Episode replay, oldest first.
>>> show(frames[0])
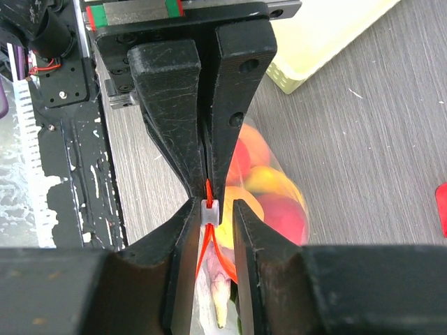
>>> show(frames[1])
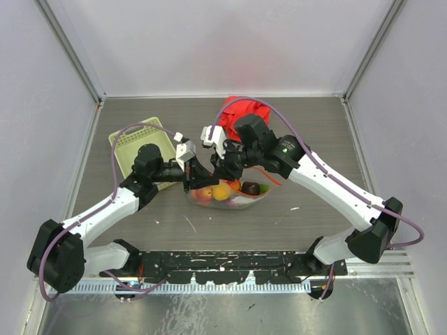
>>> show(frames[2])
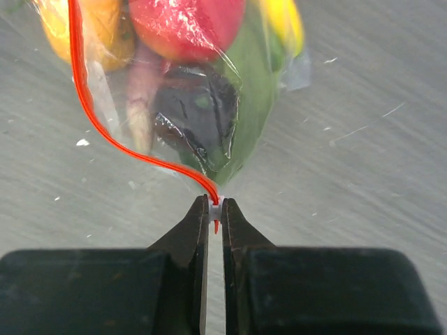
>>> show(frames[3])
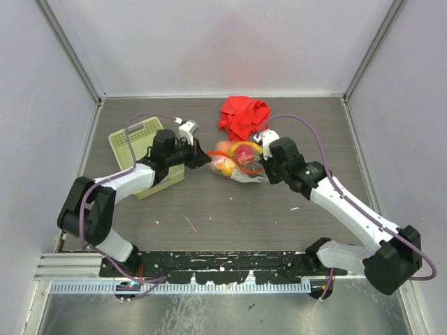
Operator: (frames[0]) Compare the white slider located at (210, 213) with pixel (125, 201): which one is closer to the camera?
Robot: The nearer one is the white slider located at (210, 213).
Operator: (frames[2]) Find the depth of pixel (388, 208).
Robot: Maybe 31.8 cm.
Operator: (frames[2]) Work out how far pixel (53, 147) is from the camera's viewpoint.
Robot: About 27.2 cm from the camera.
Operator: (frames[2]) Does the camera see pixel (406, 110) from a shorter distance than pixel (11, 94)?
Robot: Nope
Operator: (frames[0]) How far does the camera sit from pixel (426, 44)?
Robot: About 40.1 cm from the camera.
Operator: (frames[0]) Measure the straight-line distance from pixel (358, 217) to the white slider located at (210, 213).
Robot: ~31.1 cm
